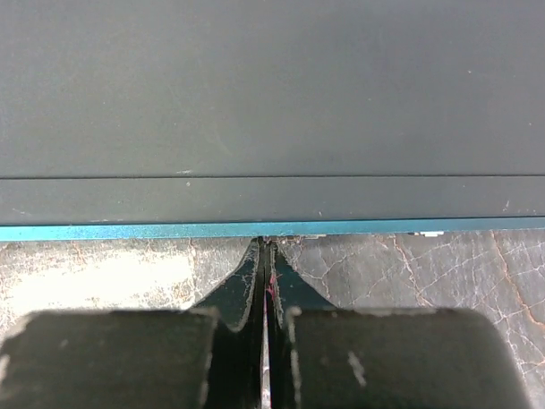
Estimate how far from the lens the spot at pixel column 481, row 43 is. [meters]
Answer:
About 0.13 m
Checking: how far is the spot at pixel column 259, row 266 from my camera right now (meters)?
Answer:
About 0.11 m
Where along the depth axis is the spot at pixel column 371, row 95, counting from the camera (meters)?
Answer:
About 0.13 m
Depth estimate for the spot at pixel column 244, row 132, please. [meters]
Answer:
About 0.12 m
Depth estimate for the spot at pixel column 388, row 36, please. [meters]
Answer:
About 0.13 m
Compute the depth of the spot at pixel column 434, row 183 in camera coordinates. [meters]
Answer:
About 0.13 m
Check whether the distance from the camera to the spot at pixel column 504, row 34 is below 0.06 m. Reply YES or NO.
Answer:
NO
